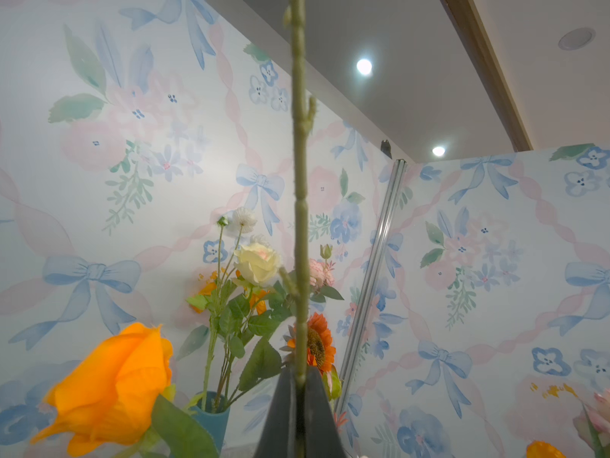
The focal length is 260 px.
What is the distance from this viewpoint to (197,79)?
1.807ft

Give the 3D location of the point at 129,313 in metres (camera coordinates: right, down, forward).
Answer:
(-0.358, 0.160, 0.507)

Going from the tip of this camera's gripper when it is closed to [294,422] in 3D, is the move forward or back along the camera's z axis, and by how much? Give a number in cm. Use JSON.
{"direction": "back", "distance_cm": 2.2}

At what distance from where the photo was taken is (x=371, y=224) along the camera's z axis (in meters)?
0.969

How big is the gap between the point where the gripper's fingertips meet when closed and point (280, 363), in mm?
354

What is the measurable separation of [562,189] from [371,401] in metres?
0.780

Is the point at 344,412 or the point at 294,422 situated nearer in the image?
the point at 294,422

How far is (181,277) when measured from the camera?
565mm

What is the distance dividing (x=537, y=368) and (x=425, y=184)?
558mm

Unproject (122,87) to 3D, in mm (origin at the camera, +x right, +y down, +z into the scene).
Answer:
(-339, -246, 470)

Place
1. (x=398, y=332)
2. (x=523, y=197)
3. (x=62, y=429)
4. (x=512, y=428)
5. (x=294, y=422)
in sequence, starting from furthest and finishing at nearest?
(x=398, y=332), (x=523, y=197), (x=512, y=428), (x=62, y=429), (x=294, y=422)

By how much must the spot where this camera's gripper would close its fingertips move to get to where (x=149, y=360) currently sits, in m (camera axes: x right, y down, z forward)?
(-0.094, 0.024, 0.063)

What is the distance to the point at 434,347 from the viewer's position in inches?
30.09

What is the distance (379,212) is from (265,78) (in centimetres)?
58.7

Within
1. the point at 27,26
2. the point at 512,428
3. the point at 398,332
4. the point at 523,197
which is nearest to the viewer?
the point at 27,26

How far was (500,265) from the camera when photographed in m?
0.693

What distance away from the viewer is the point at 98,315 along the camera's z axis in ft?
1.559

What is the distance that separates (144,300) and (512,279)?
0.880 meters

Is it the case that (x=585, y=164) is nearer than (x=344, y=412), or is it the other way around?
(x=585, y=164)

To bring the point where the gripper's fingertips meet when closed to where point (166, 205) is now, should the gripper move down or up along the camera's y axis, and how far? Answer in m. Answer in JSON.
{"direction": "up", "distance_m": 0.099}

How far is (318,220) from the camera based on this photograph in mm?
807

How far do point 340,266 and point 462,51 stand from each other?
167.2 cm

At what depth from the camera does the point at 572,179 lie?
2.066ft

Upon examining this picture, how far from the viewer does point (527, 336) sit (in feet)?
2.033

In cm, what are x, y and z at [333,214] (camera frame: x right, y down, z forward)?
(9.2, -4.2, 84.3)

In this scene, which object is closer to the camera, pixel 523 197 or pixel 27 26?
pixel 27 26

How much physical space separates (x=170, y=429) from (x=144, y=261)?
456mm
